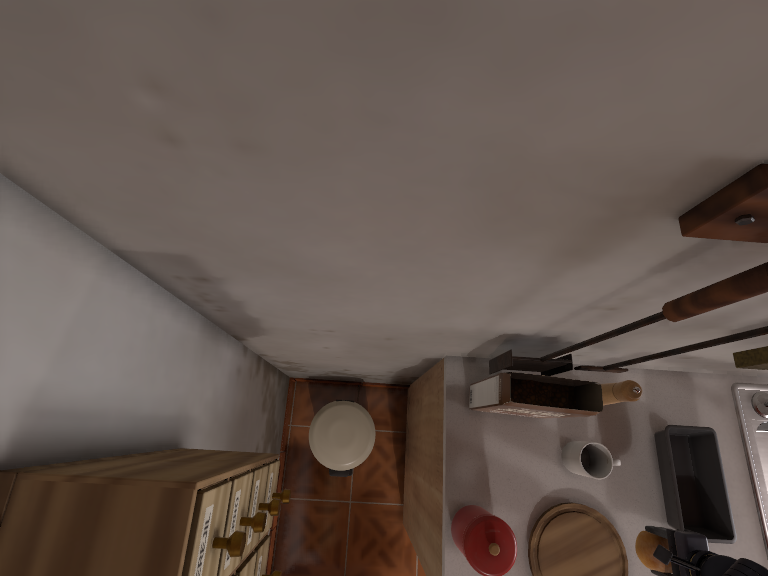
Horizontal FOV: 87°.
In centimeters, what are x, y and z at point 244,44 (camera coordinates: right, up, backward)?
(-7.6, 13.2, -22.1)

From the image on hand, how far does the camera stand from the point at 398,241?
442 mm

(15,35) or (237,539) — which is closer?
(15,35)

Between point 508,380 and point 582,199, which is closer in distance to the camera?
point 582,199

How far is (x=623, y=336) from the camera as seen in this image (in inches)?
30.78

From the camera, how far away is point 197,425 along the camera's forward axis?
0.835m

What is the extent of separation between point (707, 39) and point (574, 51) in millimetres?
62

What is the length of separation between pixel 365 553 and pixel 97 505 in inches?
64.71

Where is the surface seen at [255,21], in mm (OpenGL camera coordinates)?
(-66, 136, -208)

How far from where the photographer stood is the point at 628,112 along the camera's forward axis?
25.1cm

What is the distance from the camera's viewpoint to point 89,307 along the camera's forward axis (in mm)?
485

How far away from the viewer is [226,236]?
1.494 ft

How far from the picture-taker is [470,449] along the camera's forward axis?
3.331ft

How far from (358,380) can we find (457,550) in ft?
3.069

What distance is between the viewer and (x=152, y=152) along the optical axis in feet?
1.039

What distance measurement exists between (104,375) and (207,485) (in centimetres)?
23.3

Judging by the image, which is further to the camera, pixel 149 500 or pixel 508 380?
pixel 508 380

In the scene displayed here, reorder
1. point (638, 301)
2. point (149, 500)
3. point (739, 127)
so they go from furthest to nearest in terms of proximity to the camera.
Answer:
point (638, 301)
point (149, 500)
point (739, 127)

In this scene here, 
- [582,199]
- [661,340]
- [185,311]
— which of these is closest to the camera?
[582,199]

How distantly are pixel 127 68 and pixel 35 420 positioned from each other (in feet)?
1.245

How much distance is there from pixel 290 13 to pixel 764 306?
0.710 meters

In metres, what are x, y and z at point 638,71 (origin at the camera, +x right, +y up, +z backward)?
(0.139, 0.119, -0.222)

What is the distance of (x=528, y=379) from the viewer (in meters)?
0.881
